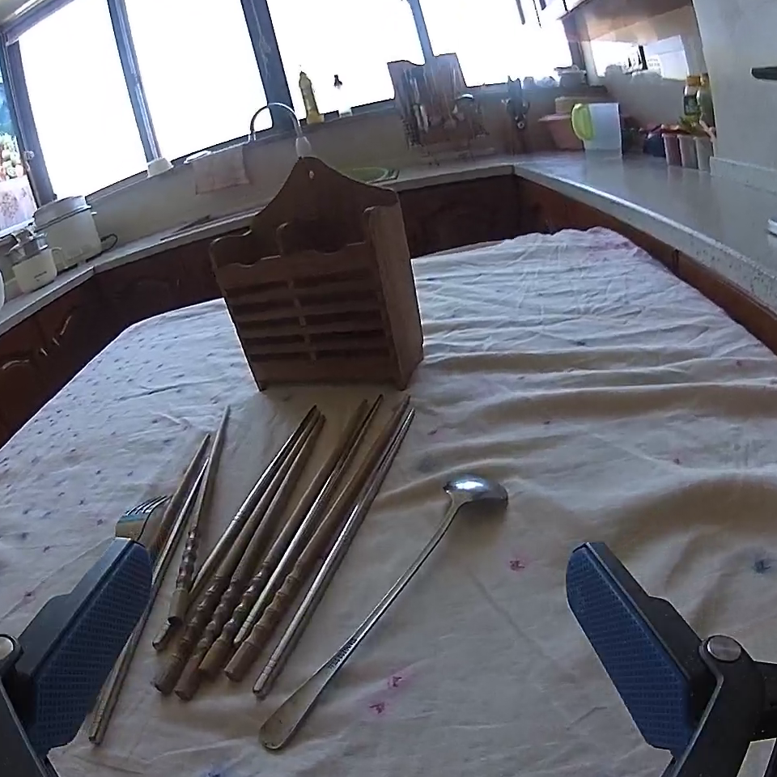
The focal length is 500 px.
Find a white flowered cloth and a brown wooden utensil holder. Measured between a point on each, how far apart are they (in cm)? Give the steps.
White flowered cloth: at (630, 410), depth ≈ 28.8 cm
Brown wooden utensil holder: at (318, 297), depth ≈ 37.4 cm
Offset across the image ≈ 22.2 cm
Depth offset = 37.4 - 28.8 = 8.6 cm
Straight-line distance = √(offset across the image² + depth offset²) = √(22.2² + 8.6²) = 23.8 cm
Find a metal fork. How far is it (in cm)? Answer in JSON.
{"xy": [140, 520], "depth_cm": 30.5}
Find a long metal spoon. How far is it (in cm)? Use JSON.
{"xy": [395, 588], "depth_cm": 22.0}
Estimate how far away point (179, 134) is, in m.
1.98
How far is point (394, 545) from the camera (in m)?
0.25
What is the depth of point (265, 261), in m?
0.37
